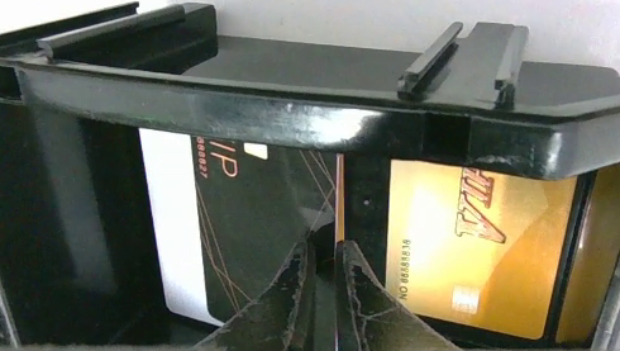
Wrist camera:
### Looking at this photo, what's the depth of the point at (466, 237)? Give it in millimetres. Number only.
157

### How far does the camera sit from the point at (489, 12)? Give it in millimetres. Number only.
146

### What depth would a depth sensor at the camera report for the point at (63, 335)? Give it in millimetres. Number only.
173

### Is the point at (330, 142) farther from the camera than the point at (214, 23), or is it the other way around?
point at (214, 23)

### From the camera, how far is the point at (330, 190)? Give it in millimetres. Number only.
160

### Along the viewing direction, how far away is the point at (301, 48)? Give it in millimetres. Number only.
161

